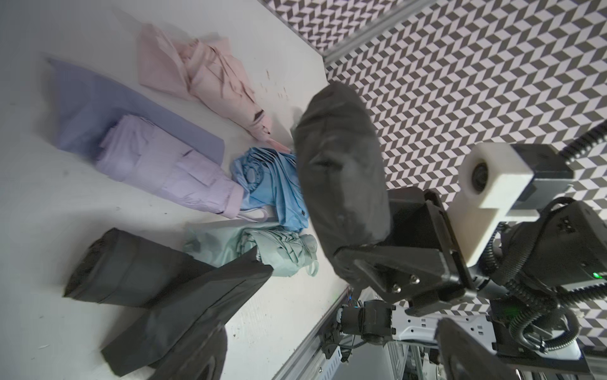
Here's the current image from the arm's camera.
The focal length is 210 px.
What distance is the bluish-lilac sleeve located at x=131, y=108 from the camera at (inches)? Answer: 9.2
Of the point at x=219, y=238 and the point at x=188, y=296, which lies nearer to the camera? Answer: point at x=188, y=296
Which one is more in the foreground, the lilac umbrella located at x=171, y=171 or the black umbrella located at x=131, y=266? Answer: black umbrella
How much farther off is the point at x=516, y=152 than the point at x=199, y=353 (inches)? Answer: 2.3
